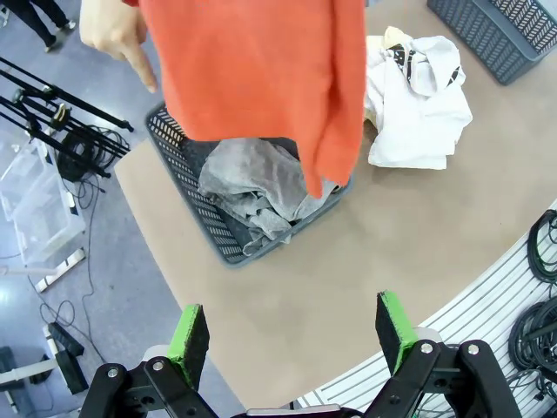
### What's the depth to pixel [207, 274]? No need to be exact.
56 centimetres

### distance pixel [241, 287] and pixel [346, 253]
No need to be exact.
19 centimetres

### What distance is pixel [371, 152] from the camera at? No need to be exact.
51 centimetres

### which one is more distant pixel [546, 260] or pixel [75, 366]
pixel [75, 366]

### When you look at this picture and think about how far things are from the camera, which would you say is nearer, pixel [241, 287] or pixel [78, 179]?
pixel [241, 287]

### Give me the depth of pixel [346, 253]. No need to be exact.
53 centimetres

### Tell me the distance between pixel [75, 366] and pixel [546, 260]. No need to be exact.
220 centimetres

